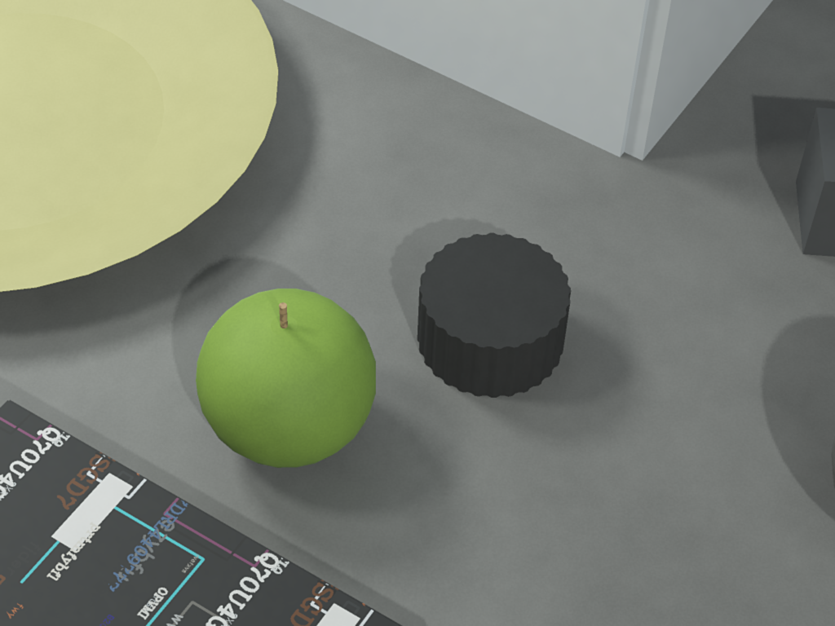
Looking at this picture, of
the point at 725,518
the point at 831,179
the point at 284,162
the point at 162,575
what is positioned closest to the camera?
the point at 162,575

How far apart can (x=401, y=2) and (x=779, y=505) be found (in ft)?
0.851

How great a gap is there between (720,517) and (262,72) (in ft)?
0.835

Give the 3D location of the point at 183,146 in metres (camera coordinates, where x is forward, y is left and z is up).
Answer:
(0.677, 0.092, 0.065)

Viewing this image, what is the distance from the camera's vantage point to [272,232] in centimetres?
66.1

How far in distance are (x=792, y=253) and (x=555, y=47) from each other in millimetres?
121

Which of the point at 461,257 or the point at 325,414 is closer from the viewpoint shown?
the point at 325,414

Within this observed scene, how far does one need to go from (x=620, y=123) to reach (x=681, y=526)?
0.176 meters

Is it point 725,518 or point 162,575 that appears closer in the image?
point 162,575

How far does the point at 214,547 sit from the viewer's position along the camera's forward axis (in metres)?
0.539

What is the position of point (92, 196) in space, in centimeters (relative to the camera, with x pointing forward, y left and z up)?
(66.5, 12.5, 4.5)

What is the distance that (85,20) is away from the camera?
0.729 meters

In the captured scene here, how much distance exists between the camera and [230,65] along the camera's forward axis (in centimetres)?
69.7

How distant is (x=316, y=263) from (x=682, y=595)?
0.188 metres

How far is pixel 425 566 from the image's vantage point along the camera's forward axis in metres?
0.569

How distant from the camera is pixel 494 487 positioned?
0.589 meters

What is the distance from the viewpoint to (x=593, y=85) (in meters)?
0.674

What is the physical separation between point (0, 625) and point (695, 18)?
0.343 meters

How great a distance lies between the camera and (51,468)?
55.6 centimetres

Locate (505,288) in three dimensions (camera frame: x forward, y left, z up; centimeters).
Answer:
(60.9, -3.1, 0.9)

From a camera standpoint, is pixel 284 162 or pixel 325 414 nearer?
pixel 325 414

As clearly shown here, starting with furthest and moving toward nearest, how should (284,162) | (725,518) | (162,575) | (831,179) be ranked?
(284,162) > (831,179) > (725,518) > (162,575)

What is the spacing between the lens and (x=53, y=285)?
64.1 centimetres
